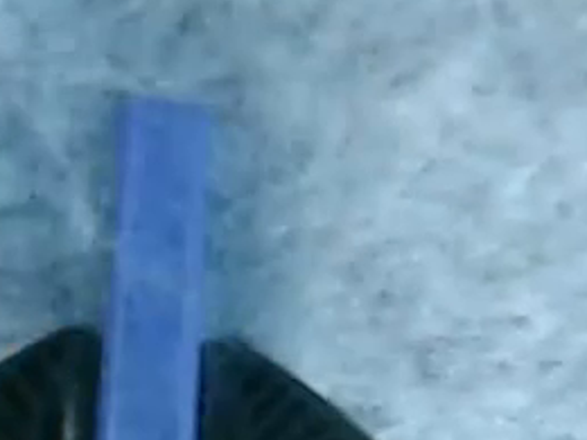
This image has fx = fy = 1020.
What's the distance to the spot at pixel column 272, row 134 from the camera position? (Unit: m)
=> 0.092
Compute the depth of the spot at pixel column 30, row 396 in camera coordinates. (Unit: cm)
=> 10.0
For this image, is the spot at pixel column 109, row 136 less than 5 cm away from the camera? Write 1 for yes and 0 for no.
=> 0
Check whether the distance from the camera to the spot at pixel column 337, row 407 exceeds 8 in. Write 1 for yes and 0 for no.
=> 0
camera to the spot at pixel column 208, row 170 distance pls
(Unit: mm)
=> 93
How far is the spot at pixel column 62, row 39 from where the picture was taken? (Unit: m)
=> 0.086
